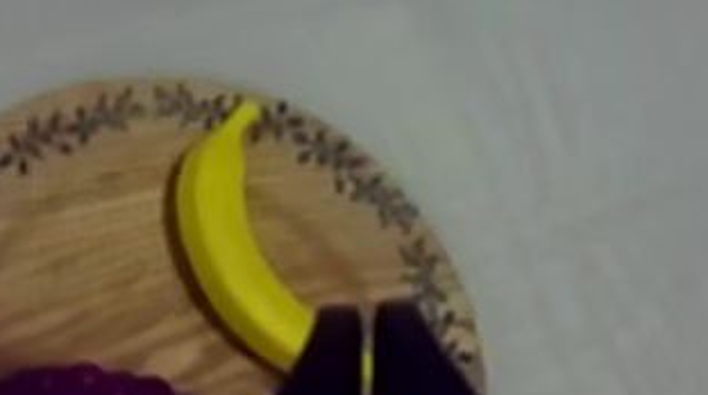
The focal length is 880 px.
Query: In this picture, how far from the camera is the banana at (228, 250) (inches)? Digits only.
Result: 16.5
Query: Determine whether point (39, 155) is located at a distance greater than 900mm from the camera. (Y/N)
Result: N.
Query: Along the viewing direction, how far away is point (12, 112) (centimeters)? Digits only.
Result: 42.6
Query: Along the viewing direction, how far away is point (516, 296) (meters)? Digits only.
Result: 0.503
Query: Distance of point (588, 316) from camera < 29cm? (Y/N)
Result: N.
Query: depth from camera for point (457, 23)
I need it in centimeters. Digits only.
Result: 54.9
